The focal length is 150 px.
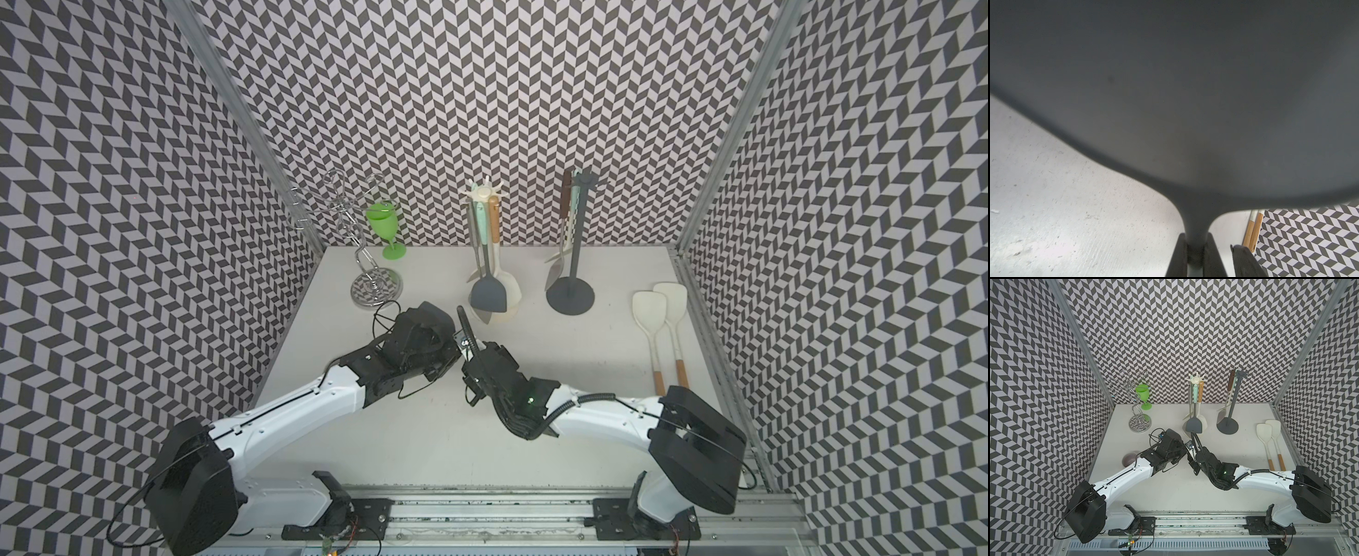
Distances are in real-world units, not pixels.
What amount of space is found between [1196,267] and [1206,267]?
0.017 meters

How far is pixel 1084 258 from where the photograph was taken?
0.185m

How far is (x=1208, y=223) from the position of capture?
81 mm

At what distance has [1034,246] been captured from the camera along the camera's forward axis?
6.18 inches

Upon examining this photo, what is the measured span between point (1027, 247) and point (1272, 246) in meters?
0.708

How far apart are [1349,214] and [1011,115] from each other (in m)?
0.807

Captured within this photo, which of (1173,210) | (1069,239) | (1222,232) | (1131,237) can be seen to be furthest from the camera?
(1222,232)

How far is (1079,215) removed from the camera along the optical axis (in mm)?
181

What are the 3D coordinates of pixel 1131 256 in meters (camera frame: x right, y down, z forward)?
(-0.063, 0.164, 0.223)

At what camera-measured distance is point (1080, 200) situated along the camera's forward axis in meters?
0.181

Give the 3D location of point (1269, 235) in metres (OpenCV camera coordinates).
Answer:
(0.375, 0.361, 0.562)

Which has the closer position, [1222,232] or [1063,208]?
[1063,208]

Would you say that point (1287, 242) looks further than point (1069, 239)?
Yes

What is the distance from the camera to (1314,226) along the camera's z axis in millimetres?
484

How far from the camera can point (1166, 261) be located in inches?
10.58

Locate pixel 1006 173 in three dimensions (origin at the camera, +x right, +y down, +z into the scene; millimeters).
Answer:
(-145, 29, 145)

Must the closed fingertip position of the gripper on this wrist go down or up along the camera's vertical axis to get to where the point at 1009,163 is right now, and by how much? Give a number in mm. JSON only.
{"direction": "up", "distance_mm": 35}

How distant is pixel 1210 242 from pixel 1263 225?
684 mm

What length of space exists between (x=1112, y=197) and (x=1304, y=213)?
2.202ft

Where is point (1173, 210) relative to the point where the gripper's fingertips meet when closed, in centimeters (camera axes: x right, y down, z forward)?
(-0.9, 6.8, 18.4)

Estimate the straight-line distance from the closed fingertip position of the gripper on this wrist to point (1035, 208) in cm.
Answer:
15.6

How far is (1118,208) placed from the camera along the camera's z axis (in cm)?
21.0

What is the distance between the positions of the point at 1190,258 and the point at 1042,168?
0.164 metres

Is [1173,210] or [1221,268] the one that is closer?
[1221,268]

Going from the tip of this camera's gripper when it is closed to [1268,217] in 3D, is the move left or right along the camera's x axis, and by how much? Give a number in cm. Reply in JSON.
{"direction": "right", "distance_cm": 37.8}

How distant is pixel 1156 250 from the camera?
0.830 ft

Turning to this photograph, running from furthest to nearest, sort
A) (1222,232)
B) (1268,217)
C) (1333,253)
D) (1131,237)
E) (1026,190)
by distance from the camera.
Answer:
(1268,217) → (1333,253) → (1222,232) → (1131,237) → (1026,190)
